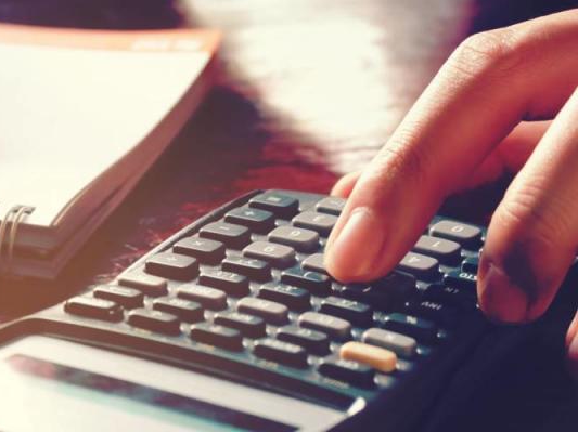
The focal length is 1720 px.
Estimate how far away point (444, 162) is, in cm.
40.3
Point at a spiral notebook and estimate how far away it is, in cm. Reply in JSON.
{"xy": [1, 141], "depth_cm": 48.5}
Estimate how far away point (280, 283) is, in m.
0.39
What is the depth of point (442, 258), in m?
0.40
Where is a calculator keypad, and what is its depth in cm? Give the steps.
Location: (295, 292)
Endpoints: (67, 302), (474, 299)
Span in the image = √((474 − 67)² + (302 − 299)²) = 407 px
Real span ≈ 8.9 cm
Distance = focal length × real span / span in the image = 1720 × 8.9 / 407 = 37.6 cm
